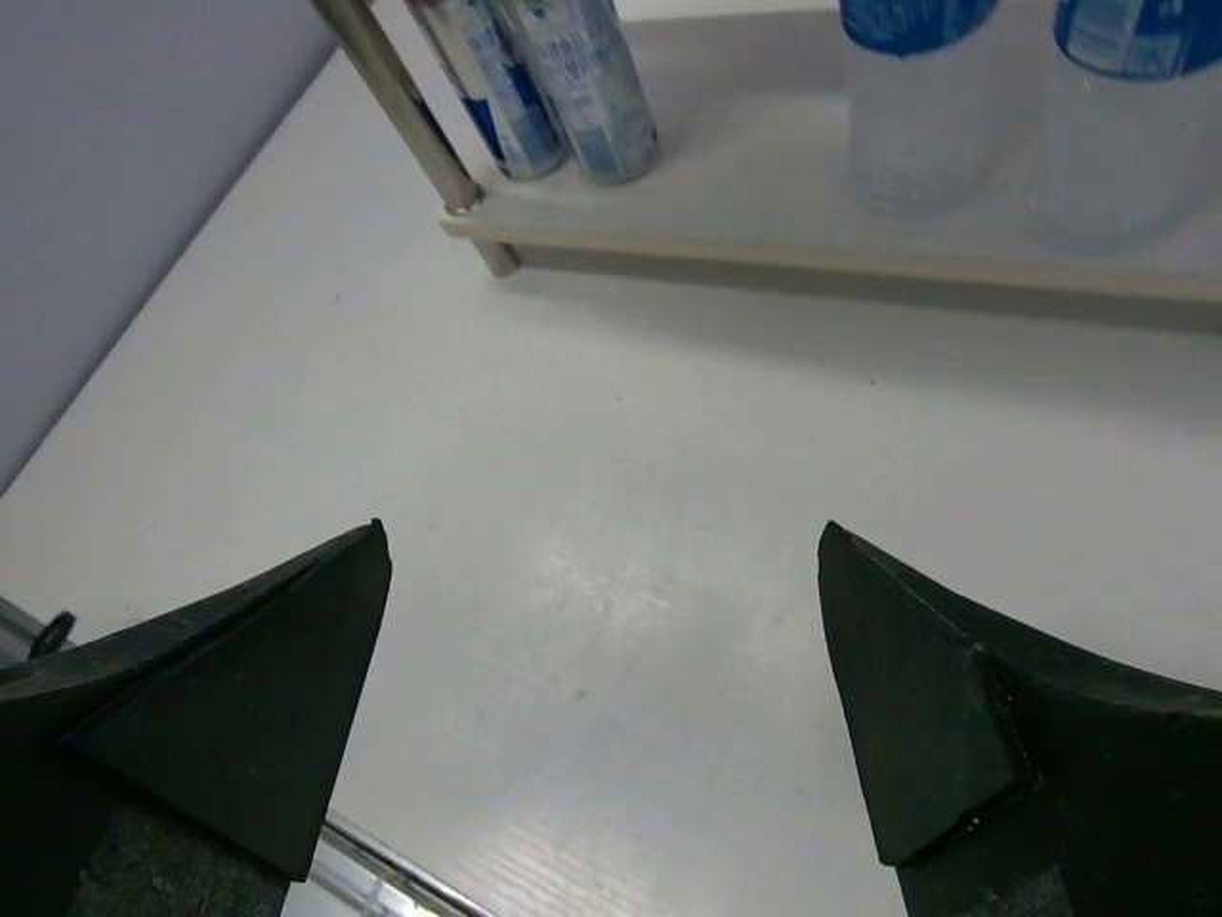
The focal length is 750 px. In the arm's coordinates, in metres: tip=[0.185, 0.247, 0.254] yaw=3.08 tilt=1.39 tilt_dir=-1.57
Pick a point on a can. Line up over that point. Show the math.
Can: at (575, 42)
Where the gripper would land: (791, 732)
Gap right in the picture ≈ -0.053 m
Gap up in the picture ≈ 0.314 m
Picture right, in the arm's axes = (cos(yaw), sin(yaw)) = (cos(3.08), sin(3.08)) = (-0.998, 0.062)
Picture up, in the arm's axes = (-sin(yaw), cos(yaw)) = (-0.062, -0.998)
Move = gap right × picture right + gap up × picture up = -0.053 × (-0.998, 0.062) + 0.314 × (-0.062, -0.998) = (0.033, -0.317) m
Goal = tip + move = (0.185, 0.247) + (0.033, -0.317) = (0.218, -0.070) m
Distance to move = √(0.033² + (-0.317)²) = 0.319 m
Lined up before the move (within 0.02 m)? 0.319 ≥ 0.02, so no
